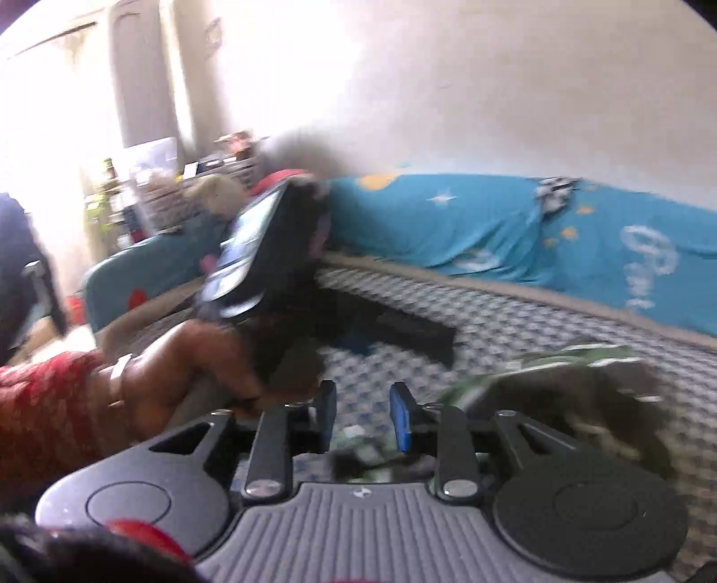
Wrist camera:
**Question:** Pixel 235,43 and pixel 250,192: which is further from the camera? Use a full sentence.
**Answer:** Of pixel 235,43 and pixel 250,192, the more remote from the camera is pixel 235,43.

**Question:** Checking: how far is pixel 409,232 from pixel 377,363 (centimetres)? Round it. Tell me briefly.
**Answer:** distance from pixel 409,232 to pixel 377,363 is roughly 33 cm

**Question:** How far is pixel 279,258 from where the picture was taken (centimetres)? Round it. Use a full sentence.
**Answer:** As far as I can tell, pixel 279,258 is 19 cm from the camera.

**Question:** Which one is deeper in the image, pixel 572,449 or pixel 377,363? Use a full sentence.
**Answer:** Of pixel 377,363 and pixel 572,449, the one with the larger depth is pixel 377,363.

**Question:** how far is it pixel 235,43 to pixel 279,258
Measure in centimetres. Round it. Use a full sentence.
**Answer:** Measured point to point, pixel 235,43 and pixel 279,258 are 132 cm apart.

